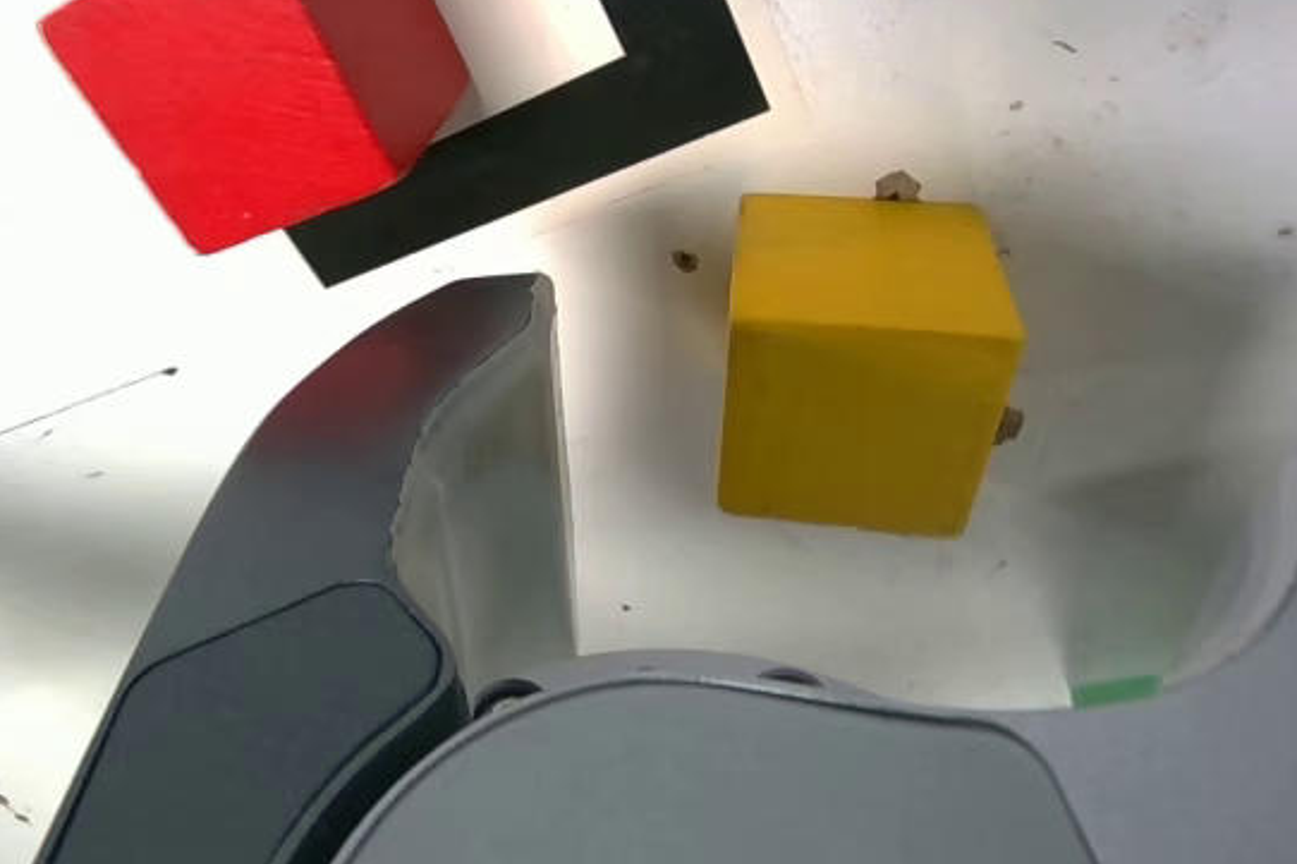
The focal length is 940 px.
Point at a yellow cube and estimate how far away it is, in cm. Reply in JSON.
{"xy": [877, 331], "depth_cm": 12.8}
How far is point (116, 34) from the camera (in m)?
0.126
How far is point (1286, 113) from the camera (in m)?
0.138
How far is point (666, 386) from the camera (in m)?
0.193
